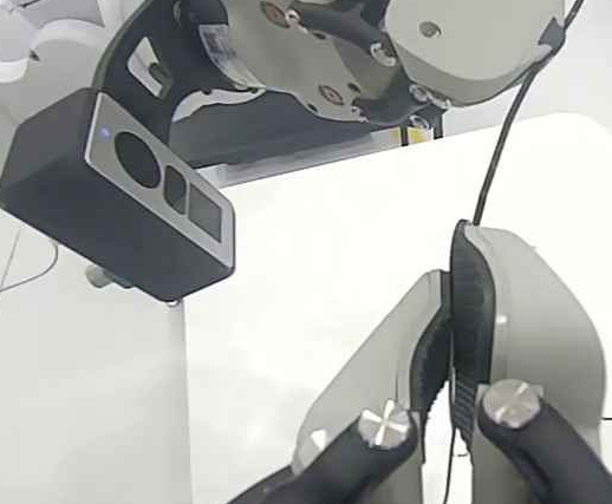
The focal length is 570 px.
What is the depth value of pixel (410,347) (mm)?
about 100 millimetres
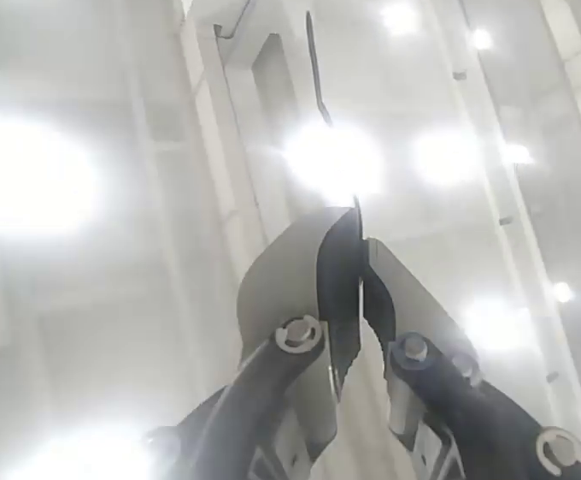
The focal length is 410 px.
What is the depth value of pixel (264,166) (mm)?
about 5515 millimetres
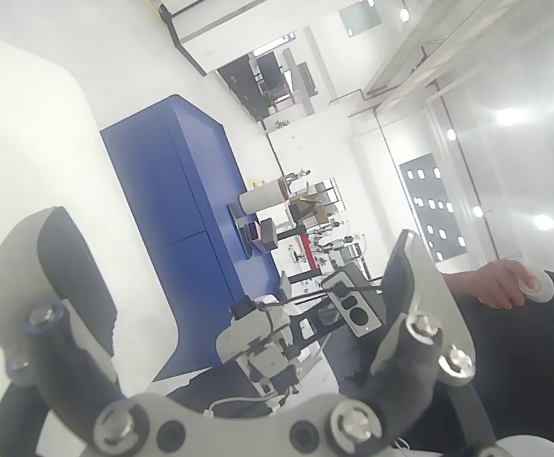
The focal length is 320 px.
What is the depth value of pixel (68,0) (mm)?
about 1842 millimetres
